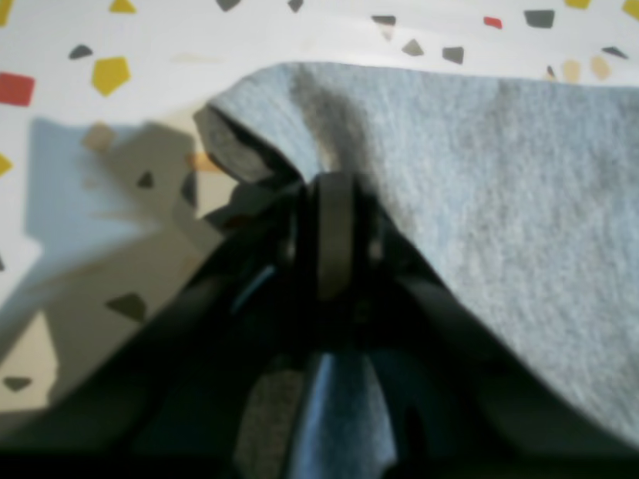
What distance is the point at (520,476) from the camera at, in centimetres? No need to be exact. Don't use digits.
Answer:
Four centimetres.
Need to know if the point at (216,296) is further from the camera than the point at (337,239). Yes or no?
Answer:
No.
What distance is the point at (485,407) from the camera at, in centimetres? No need to be exact. Don't use digits.
Answer:
Six centimetres.
Is the separation between the point at (550,420) and the camera under 10 centimetres? Yes or no?
Answer:
Yes.
Tell me how far into the scene the point at (103,433) sits, measured from the camera. Give it in centimetres. No need to be exact. Don't use digits.
Answer:
Five centimetres.
